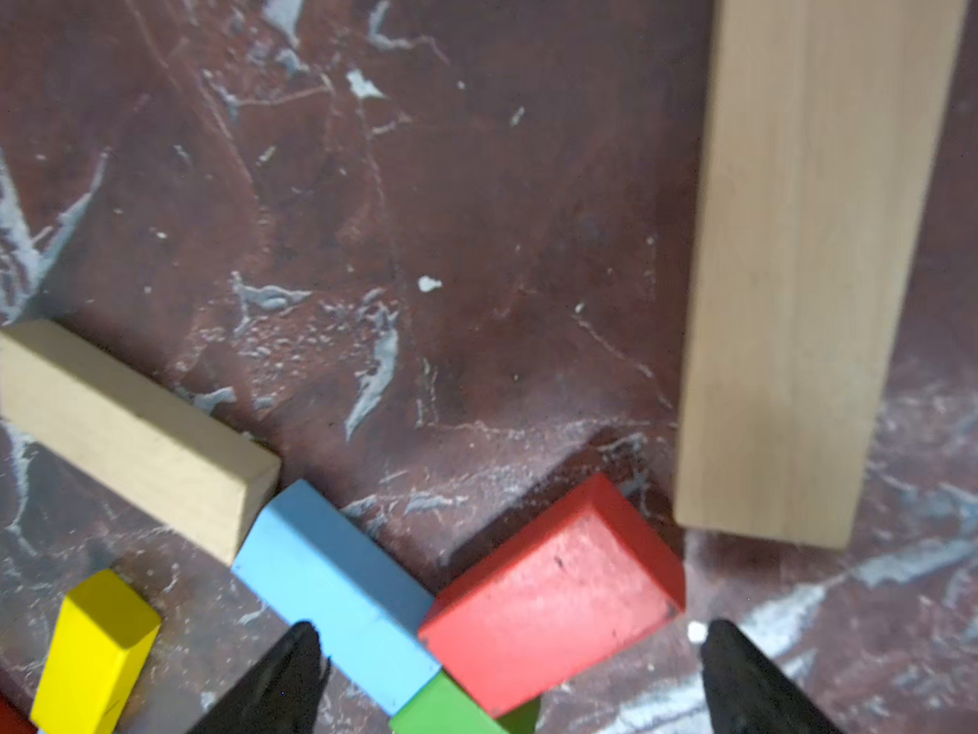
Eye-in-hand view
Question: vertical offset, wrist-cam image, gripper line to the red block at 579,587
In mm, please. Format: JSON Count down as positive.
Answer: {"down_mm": -2}

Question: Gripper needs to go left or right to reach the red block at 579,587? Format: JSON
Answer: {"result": "right"}

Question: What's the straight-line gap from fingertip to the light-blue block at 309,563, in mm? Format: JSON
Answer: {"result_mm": 61}

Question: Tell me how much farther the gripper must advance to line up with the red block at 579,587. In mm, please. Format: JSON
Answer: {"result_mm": 11}

